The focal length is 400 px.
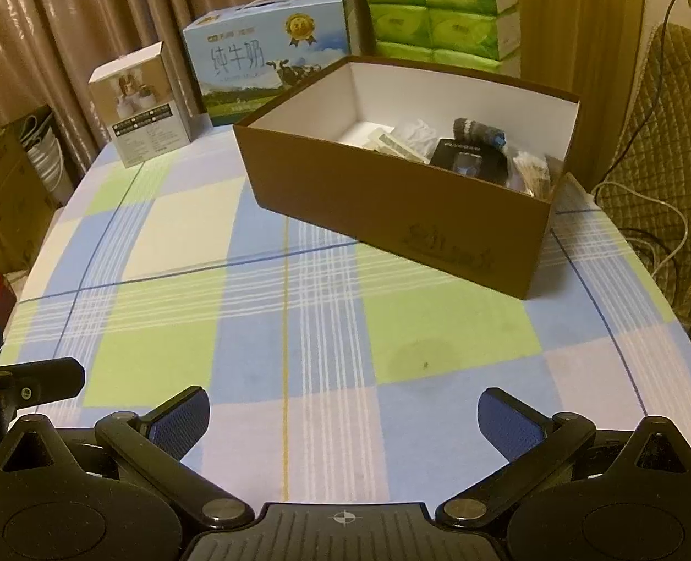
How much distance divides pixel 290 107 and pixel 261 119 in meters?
0.057

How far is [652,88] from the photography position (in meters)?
0.641

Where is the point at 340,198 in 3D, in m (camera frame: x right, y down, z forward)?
(-0.005, -0.084, 0.415)

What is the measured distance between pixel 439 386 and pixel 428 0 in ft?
2.016

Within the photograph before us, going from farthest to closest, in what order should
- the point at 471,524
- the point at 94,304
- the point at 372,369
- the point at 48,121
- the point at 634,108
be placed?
the point at 48,121 > the point at 634,108 > the point at 94,304 > the point at 372,369 > the point at 471,524

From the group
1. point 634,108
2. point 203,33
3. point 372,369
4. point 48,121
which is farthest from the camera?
point 48,121

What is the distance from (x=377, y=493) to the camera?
0.881 feet

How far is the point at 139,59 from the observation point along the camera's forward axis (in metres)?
0.550

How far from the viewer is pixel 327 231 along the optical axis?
0.470 m

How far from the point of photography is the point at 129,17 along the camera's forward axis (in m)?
1.171

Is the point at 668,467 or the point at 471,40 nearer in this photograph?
the point at 668,467

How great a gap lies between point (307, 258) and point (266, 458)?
222 mm

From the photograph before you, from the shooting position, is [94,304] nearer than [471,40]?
Yes

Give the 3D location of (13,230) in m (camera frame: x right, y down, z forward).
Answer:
(-1.056, -0.169, 0.992)

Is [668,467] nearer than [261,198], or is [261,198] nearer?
[668,467]

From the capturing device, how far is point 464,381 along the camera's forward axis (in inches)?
12.67

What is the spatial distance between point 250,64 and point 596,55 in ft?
2.511

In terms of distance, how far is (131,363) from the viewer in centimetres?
37.8

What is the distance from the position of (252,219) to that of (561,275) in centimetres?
36.7

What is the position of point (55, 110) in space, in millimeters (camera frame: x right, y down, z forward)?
(-1196, -715, 1292)

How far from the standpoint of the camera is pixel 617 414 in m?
0.273

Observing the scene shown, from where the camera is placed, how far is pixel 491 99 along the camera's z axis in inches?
18.99

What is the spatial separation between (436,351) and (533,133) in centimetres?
33.4
